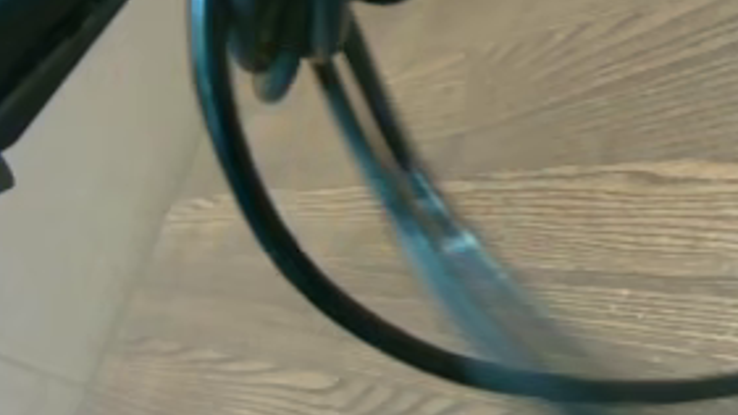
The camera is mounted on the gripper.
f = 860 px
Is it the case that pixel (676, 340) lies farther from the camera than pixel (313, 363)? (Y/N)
N
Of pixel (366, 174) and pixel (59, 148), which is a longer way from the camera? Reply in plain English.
Pixel (59, 148) sits farther back.
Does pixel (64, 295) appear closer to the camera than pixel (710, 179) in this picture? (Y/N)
N
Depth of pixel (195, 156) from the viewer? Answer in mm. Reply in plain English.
Depth: 1072 millimetres.
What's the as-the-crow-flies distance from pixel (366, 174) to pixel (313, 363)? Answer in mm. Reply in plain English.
Straight line: 169 millimetres.
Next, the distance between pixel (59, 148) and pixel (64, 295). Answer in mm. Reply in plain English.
roughly 159 millimetres
